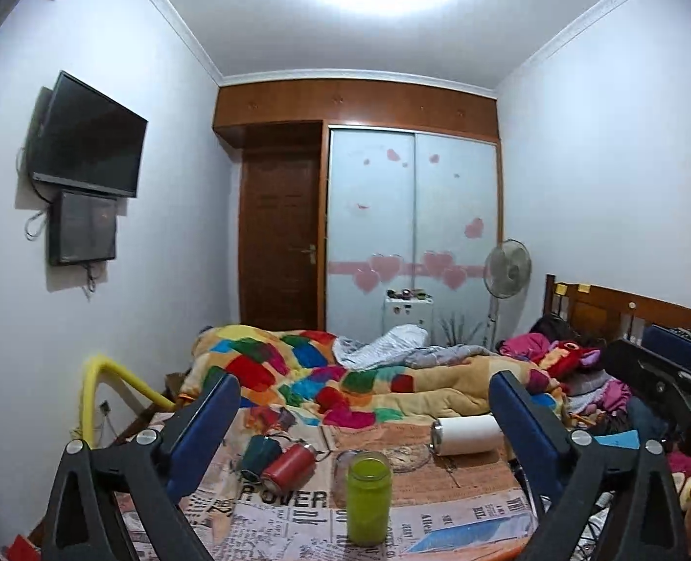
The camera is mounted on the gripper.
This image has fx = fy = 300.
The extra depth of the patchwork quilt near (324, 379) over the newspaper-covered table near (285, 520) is 69.4 cm.
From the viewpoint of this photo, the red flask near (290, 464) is 47.6 cm away.
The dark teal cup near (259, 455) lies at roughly 48.6 cm from the camera.
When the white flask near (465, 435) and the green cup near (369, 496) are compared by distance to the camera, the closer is the green cup.
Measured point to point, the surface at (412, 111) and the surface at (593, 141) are 154.9 cm apart.
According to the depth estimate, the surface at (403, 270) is 244.9 cm from the camera.
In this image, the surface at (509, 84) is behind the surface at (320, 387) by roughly 91.4 cm.
